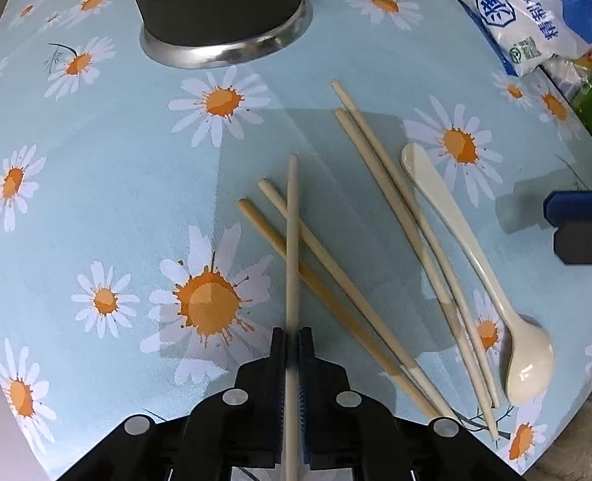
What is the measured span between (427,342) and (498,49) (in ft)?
0.777

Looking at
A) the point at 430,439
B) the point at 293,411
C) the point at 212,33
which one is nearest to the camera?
the point at 430,439

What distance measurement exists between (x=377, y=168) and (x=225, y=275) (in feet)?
0.284

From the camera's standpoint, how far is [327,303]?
0.130 metres

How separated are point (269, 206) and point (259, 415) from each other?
0.299ft

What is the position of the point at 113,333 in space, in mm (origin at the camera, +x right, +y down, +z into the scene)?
(-85, 42, 123)

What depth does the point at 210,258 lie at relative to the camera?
5.26 inches

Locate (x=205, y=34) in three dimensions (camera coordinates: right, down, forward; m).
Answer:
(-0.050, -0.117, 0.144)

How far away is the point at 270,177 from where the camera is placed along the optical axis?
14.4cm

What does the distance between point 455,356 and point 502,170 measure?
0.365 ft

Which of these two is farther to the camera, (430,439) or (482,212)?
(482,212)

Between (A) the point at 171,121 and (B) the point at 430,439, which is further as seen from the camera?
(A) the point at 171,121

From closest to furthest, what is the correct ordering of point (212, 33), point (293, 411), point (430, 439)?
1. point (430, 439)
2. point (293, 411)
3. point (212, 33)

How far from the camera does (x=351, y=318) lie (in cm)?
12.9

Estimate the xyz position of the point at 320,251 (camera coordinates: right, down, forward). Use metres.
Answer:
(0.010, 0.005, 0.134)

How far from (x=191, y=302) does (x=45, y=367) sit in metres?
0.096

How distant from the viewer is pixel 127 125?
5.86 inches

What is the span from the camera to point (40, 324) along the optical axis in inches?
4.76

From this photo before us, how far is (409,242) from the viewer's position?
5.49 inches

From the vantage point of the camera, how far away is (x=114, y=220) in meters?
0.136

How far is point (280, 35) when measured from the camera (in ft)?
0.532

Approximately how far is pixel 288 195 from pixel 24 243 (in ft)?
0.507
